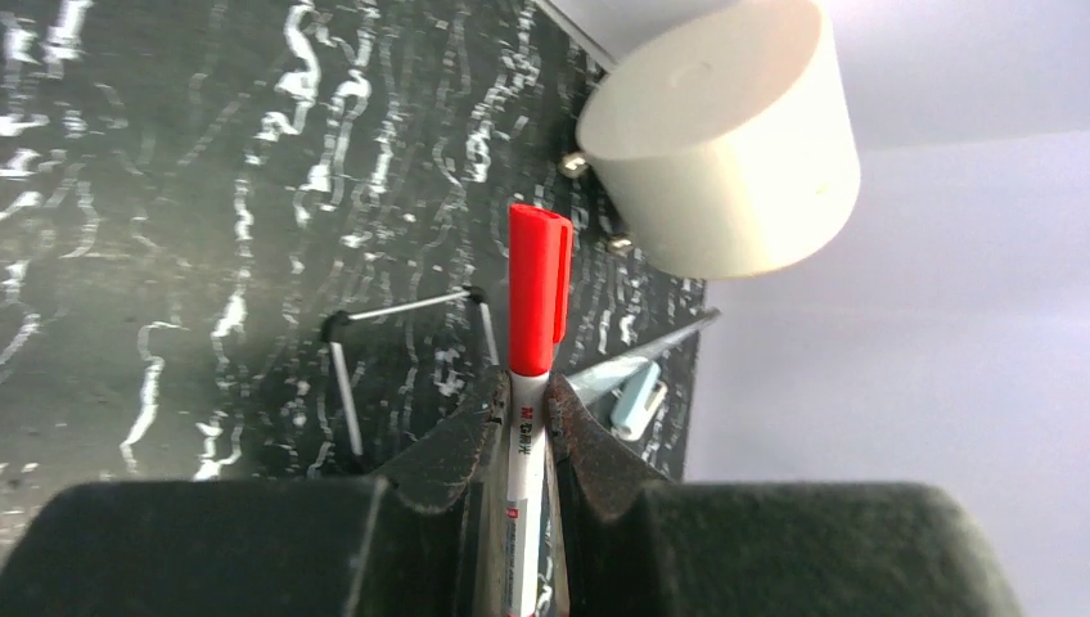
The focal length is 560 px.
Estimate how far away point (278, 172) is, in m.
0.36
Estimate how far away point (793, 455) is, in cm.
81.5
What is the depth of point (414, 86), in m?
0.44
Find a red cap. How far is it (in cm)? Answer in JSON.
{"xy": [539, 225], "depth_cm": 12.1}
